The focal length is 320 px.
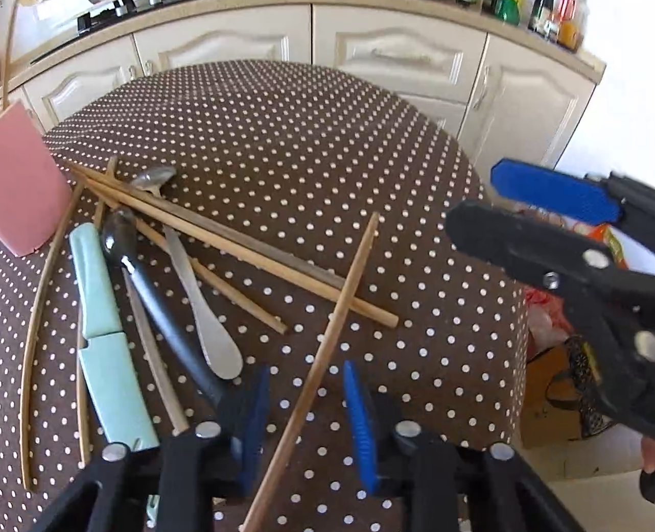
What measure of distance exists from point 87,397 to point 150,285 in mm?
72

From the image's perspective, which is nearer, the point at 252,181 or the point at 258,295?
the point at 258,295

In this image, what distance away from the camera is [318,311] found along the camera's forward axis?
0.155 m

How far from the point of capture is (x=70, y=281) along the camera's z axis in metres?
0.155

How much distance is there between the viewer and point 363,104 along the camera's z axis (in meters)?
0.280

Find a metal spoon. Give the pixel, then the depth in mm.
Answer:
(155, 179), 195 mm

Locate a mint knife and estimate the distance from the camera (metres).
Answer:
(109, 348), 0.125 metres

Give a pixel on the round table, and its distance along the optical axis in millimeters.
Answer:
(354, 154), 228 millimeters

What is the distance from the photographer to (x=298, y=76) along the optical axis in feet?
1.038

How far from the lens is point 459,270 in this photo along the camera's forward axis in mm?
173

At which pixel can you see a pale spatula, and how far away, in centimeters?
(211, 328), 13.9 centimeters

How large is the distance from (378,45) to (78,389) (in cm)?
77.4

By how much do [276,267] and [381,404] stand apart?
0.304ft

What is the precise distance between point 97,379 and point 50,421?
1.93 inches

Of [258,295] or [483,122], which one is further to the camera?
[483,122]

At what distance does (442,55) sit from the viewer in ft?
1.935

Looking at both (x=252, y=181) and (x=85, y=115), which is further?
(x=85, y=115)

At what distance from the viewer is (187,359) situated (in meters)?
0.131

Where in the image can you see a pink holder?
[9, 182]

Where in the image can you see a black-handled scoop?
[160,307]

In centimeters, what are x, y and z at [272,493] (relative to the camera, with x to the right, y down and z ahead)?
(-2.1, 9.2, 10.1)

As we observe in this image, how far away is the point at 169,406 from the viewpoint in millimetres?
117

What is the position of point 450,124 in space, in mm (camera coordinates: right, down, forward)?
(343, -394, 759)
